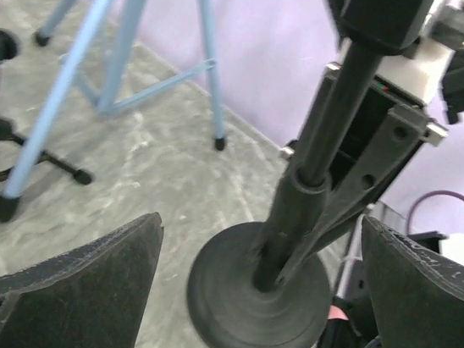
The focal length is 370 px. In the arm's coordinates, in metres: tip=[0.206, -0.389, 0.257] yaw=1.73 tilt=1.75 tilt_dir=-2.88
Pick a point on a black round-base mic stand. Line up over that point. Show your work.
Black round-base mic stand: pixel (256, 306)
Where the gripper would land: (260, 222)
Offset right in the image ≈ 0.052 m
Offset up in the image ≈ 0.035 m (measured in the arm's xy plane; from this camera angle, the point appears below the landing spot)
Image right, in the arm's axes = (cos(yaw), sin(yaw)) = (cos(1.73), sin(1.73)) = (-0.159, 0.987)
Image up, in the arm's axes = (-sin(yaw), cos(yaw)) = (-0.987, -0.159)
Move = offset right × image right + offset up × image up = 0.052 × (-0.159, 0.987) + 0.035 × (-0.987, -0.159) = (-0.043, 0.046) m
New position = tip + move = (0.206, -0.389) + (-0.043, 0.046) = (0.163, -0.343) m
Length of the move = √((-0.043)² + 0.046²) = 0.063 m
Already lined up (within 0.02 m)? 0.063 ≥ 0.02, so no
